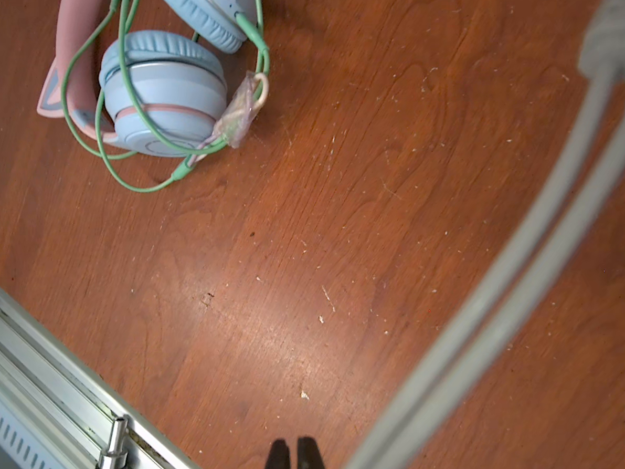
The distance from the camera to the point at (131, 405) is 11.9 in.
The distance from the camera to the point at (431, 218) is 9.5 in.
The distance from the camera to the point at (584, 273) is 8.6 in.
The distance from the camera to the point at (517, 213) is 9.0 in.
